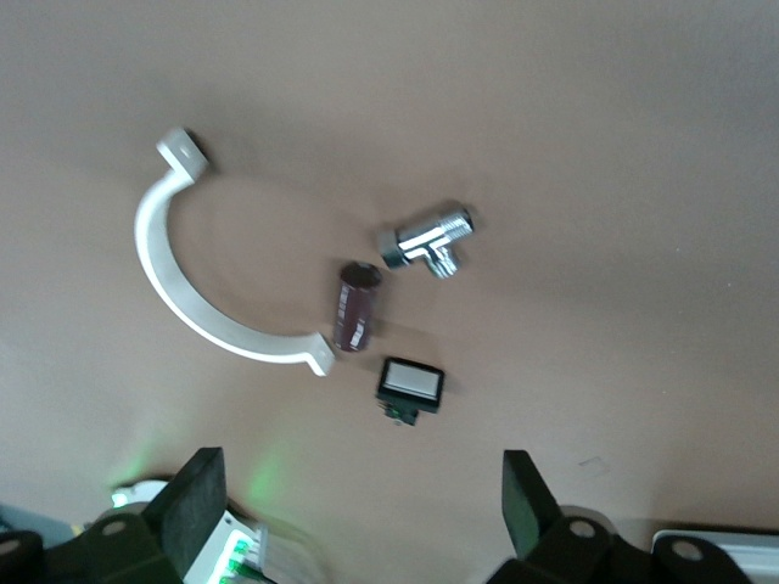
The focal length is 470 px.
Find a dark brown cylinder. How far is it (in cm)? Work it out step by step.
Position in the image: (356, 308)
Opposite edges: (352, 352), (362, 263)
Size in the image = sqrt((362 - 352)^2 + (352 - 263)^2) = 90 px
True size: about 6.6 cm
Depth = focal length * true size / size in the image = 470 * 6.6 / 90 = 34.5 cm
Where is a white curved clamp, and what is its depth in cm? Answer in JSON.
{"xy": [180, 292], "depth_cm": 36.1}
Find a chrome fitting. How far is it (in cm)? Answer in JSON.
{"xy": [429, 239], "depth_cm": 28.6}
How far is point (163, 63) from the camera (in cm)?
27.0
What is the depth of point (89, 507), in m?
0.67
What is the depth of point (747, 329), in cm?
30.5
